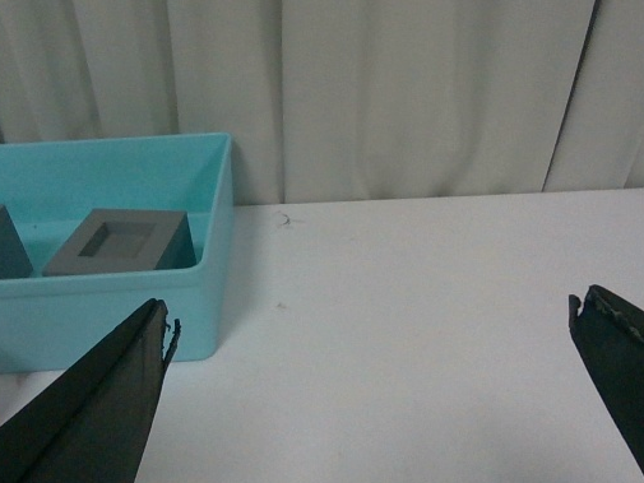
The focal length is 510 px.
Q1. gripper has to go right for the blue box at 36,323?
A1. no

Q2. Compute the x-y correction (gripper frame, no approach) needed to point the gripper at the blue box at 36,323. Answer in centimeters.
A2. You'd move 21.3 cm left and 20.5 cm down.

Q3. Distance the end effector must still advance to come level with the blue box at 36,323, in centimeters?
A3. 19.9 cm more.

